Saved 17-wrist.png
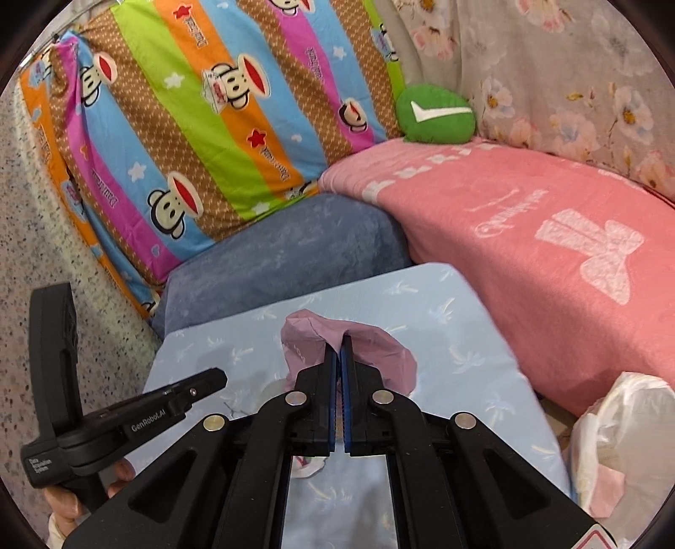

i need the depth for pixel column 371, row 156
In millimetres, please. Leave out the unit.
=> 928
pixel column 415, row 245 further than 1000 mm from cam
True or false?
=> False.
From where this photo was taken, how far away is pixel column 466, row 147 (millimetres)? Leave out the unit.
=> 823
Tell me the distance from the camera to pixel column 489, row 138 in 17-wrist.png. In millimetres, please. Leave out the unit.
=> 869
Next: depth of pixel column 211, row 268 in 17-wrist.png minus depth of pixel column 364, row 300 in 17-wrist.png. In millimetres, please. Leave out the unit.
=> 302
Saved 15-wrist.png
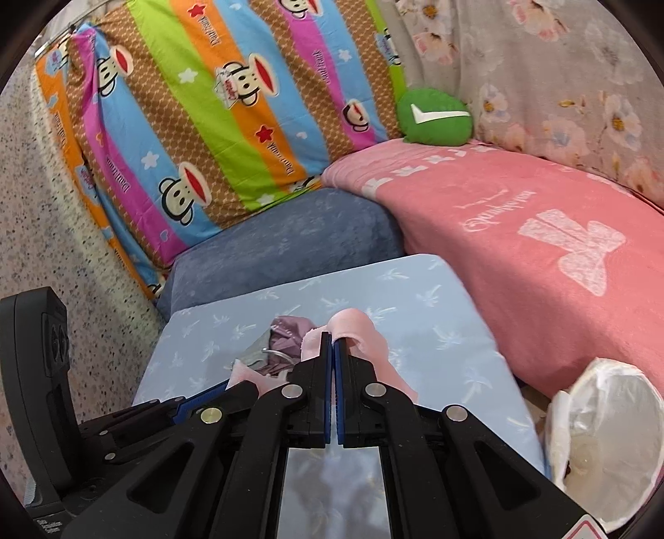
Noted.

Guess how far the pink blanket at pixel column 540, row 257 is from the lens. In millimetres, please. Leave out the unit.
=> 330
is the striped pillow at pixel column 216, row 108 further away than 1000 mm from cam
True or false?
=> False.
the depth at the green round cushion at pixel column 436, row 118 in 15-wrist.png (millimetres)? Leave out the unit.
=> 908
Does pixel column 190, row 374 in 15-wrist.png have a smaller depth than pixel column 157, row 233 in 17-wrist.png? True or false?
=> True.
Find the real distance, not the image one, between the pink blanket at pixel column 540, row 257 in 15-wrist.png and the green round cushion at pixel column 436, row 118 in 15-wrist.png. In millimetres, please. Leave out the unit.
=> 891
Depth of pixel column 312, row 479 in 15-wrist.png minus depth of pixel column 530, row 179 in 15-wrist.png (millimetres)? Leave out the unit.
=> -316
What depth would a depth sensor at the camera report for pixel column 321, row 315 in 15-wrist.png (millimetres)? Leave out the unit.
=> 444
